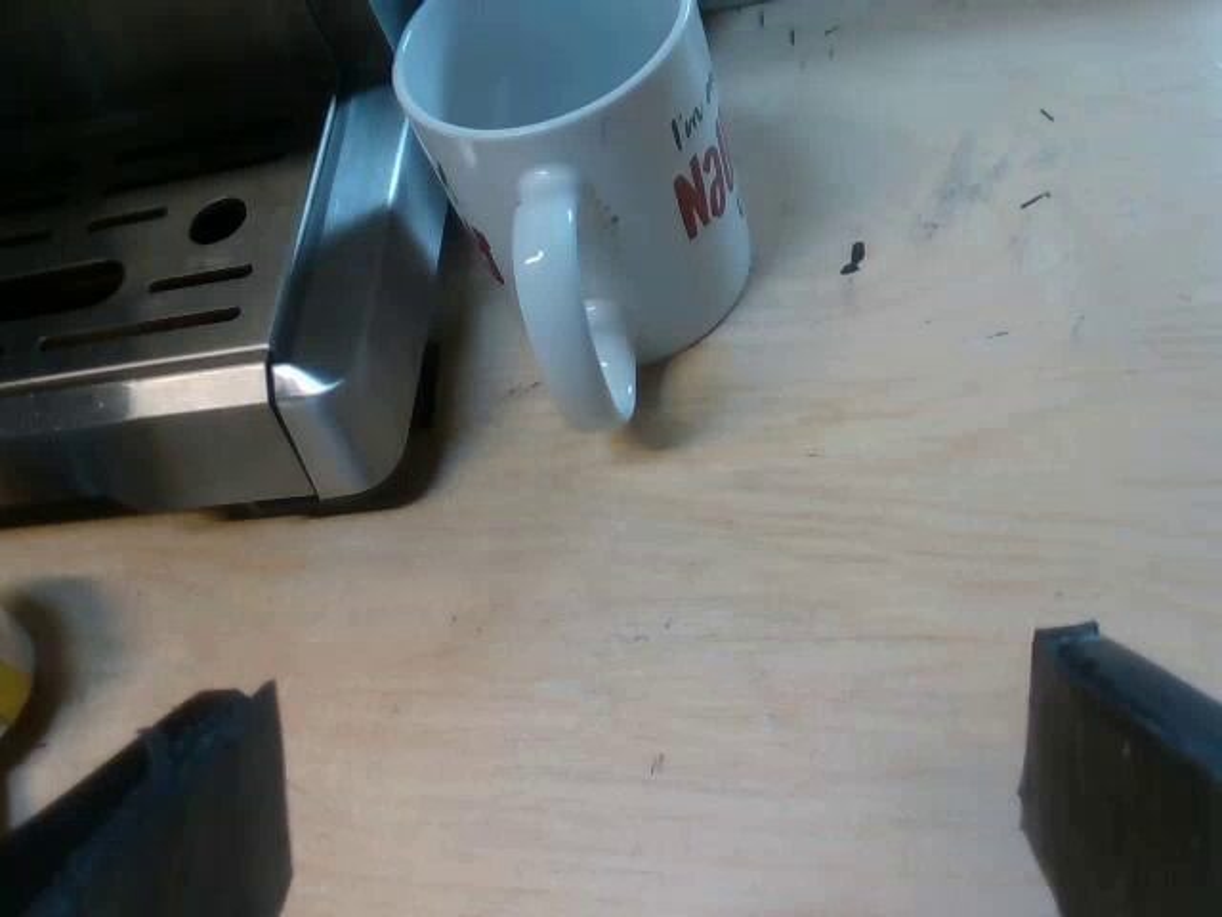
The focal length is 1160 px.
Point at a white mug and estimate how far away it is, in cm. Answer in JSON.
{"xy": [573, 163], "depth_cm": 28.8}
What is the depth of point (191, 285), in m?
0.344
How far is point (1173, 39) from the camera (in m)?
0.375
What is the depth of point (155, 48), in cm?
37.8
